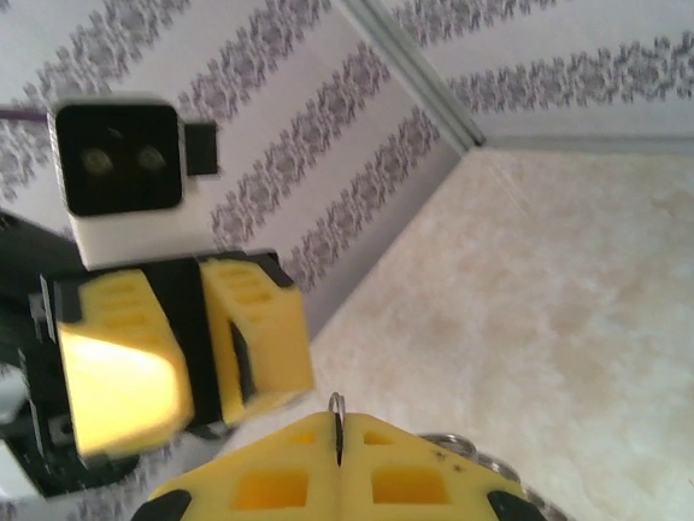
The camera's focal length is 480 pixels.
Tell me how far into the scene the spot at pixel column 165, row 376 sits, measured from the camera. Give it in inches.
4.3 in.
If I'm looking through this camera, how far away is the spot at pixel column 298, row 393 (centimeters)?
13.8 cm.
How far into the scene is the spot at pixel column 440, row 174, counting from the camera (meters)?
0.812 m.
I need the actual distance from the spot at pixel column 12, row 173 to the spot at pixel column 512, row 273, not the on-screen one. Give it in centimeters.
62.0 cm.
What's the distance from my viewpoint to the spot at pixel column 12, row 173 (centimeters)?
58.4 cm.
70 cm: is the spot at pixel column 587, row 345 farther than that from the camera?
No.
